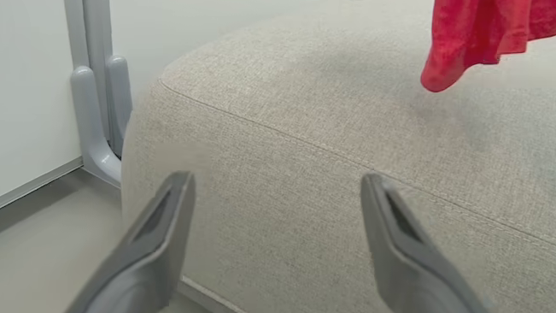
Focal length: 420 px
I'd like the distance from the camera to the grey post near (94, 40). Round it. Reply in plain English. From the lens, the grey post near (94, 40) is about 70cm away.
How long would a straight line from the surface at (252, 231) to the grey post near (94, 40) be? Round it. Reply in plain English. The vector from the surface at (252, 231) to the grey post near (94, 40) has a length of 48cm.
what is distance of the surface at (416, 146) to the camera
Round it. Reply in plain English. The camera's distance to the surface at (416, 146) comes out to 37cm.
Tell me if the surface at (252, 231) is beyond 60cm from the camera. no
Seen from the camera, which is farther off, the surface at (90, 107) or the surface at (492, 286)? Reply in plain English. Checking the surface at (90, 107) against the surface at (492, 286), the farther from the camera turns out to be the surface at (90, 107).
